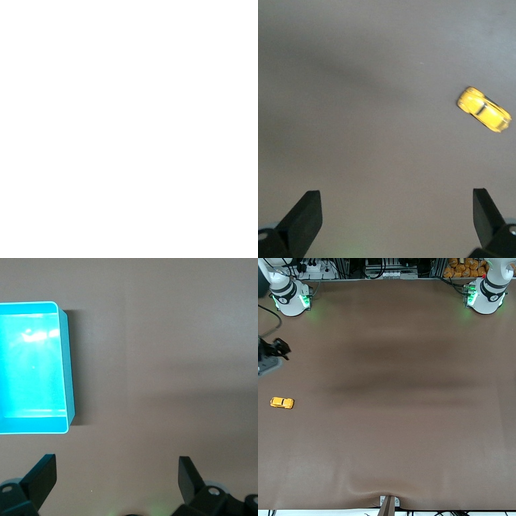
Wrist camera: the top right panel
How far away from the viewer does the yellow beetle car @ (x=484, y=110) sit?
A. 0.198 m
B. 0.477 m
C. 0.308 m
B
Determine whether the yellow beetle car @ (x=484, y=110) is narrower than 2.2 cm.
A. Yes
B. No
B
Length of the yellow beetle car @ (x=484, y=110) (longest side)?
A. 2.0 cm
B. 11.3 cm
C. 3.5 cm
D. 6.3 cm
B
